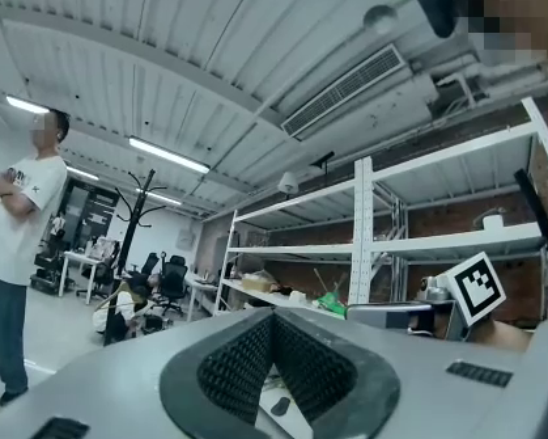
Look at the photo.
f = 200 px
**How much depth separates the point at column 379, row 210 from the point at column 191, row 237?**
13.9ft, approximately.

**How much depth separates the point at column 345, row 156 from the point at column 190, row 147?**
3.0ft, approximately.

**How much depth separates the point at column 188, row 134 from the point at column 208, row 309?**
4.9ft, approximately.

